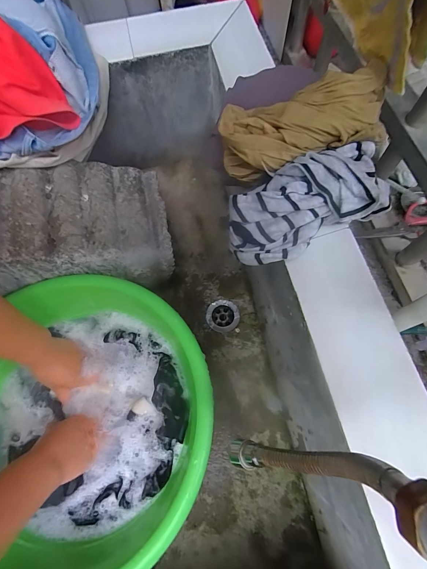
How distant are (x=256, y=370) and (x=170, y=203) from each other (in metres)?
0.392

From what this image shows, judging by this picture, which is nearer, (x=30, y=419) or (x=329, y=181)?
(x=329, y=181)

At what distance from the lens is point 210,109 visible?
0.545 m

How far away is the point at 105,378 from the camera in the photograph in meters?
0.432

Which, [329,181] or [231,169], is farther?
[231,169]

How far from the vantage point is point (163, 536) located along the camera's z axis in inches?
11.90

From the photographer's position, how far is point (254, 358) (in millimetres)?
502

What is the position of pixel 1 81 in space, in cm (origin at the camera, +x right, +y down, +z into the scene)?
(-27.8, -26.7, 36.6)

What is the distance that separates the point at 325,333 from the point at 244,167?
197mm

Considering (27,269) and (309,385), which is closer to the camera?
(309,385)

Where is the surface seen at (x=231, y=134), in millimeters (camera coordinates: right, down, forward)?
(19, -155, 288)

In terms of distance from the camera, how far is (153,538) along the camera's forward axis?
11.94 inches

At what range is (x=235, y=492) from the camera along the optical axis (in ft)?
1.383

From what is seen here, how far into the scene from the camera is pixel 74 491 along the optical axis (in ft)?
1.266

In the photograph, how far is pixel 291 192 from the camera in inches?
10.53

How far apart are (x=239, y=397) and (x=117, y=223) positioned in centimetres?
35.3

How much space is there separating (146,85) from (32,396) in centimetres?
55.6

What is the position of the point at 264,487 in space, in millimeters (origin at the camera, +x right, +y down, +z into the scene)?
(76, 303, 424)

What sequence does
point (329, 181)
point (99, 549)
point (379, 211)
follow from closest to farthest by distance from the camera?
point (329, 181) < point (379, 211) < point (99, 549)

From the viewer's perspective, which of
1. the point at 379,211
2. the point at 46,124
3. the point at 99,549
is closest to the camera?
the point at 379,211

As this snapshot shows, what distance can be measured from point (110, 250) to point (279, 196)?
273 millimetres

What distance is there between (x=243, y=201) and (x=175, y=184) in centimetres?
40.5

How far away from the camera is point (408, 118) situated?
328mm
